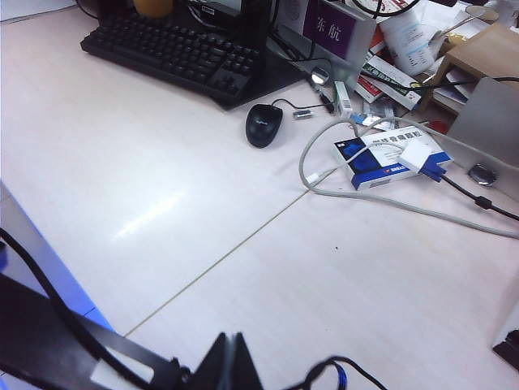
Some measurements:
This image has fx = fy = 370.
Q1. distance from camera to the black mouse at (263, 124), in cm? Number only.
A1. 64.4

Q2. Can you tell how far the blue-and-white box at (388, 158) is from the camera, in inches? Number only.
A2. 25.0

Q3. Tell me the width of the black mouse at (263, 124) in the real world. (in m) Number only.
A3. 0.061

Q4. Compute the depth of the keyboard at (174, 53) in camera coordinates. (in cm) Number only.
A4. 73.6

